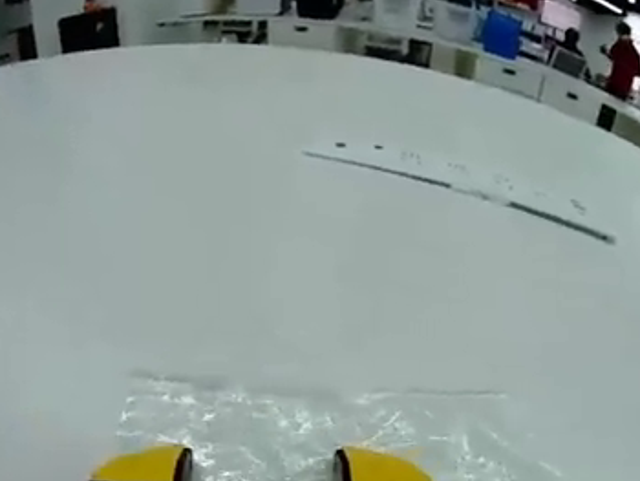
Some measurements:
[request] Which has the larger depth value, the spot at pixel [97, 156] or the white round table near [39, 253]?
[reply] Probably the spot at pixel [97, 156].
[request] Figure out whether the spot at pixel [158, 42] or the long thin white strip near [461, 180] is nearer the camera.
[reply] The long thin white strip near [461, 180] is closer to the camera.
[request] Report the depth value at the spot at pixel [280, 335]. Give it in inches.
[reply] The depth is 6.7 inches.
[request] In this picture, how far from the camera is the spot at pixel [461, 209]? Give it in inches.
[reply] Somewhere near 11.3 inches.
[request] Compute the depth of the spot at pixel [311, 202] in camera coordinates. Give it in inches.
[reply] Close to 10.6 inches.
[request] Between the spot at pixel [322, 53] and the spot at pixel [213, 278], which is at greater depth?
[reply] The spot at pixel [322, 53], I'd say.
